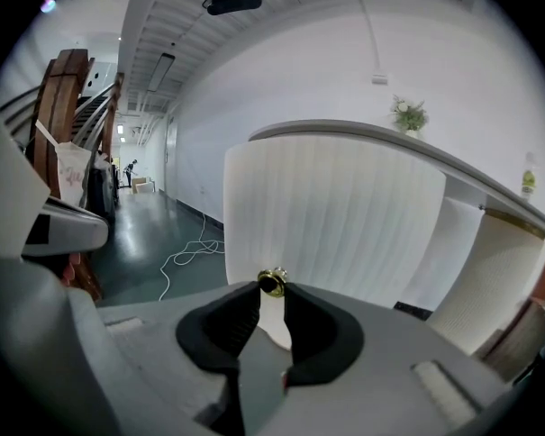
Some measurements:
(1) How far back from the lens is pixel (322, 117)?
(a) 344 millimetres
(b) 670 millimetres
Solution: b
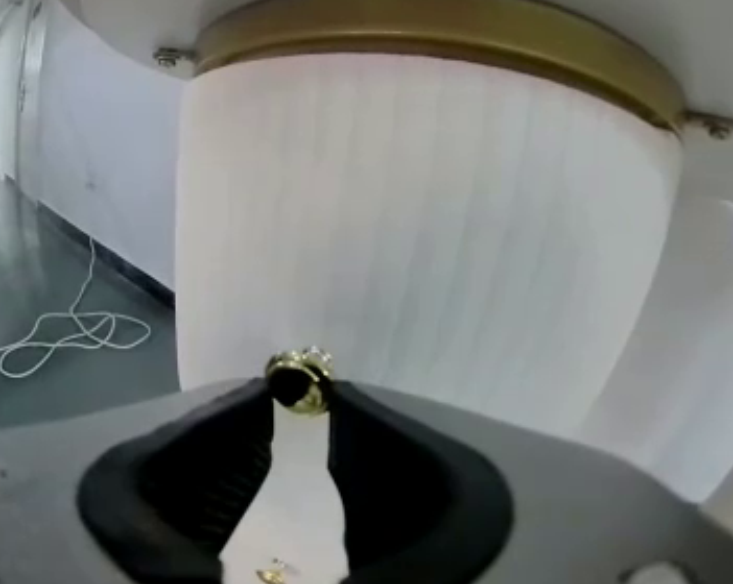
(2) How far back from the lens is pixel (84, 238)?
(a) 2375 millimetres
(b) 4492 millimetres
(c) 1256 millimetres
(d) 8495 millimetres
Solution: c
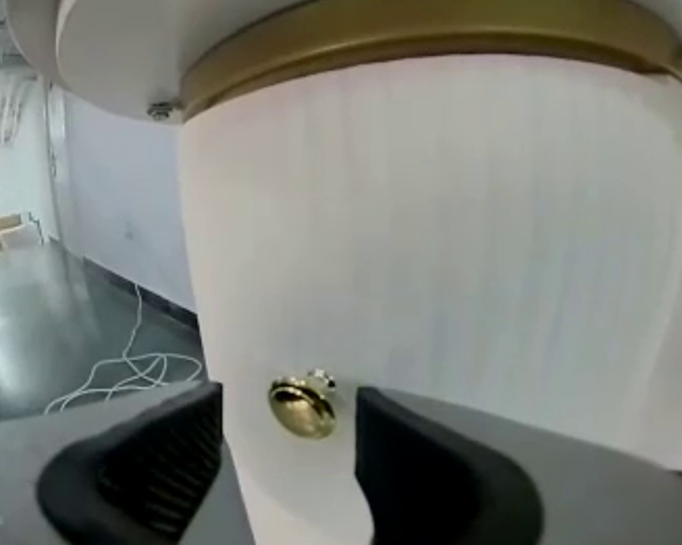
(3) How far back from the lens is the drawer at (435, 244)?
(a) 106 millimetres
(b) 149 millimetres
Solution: a
